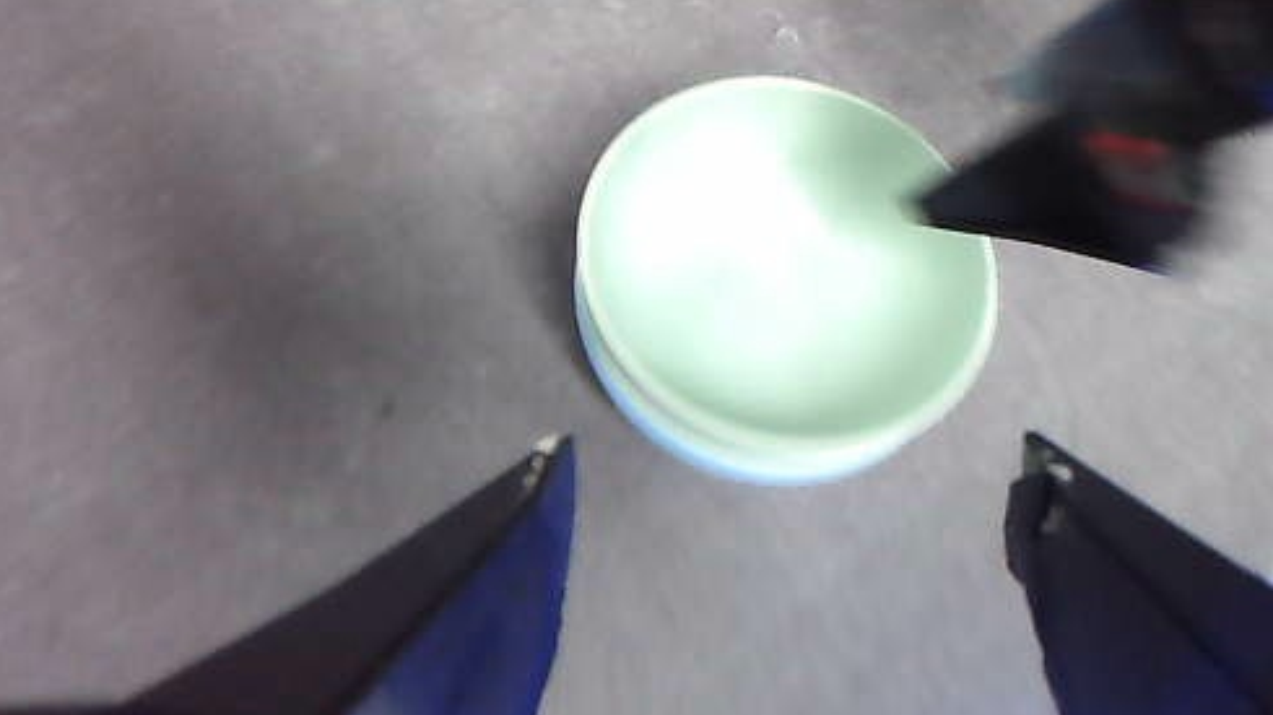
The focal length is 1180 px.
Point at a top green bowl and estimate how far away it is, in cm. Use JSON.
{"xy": [767, 295], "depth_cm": 44.0}
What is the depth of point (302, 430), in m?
0.405
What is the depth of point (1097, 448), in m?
0.471
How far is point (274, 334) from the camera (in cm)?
41.8
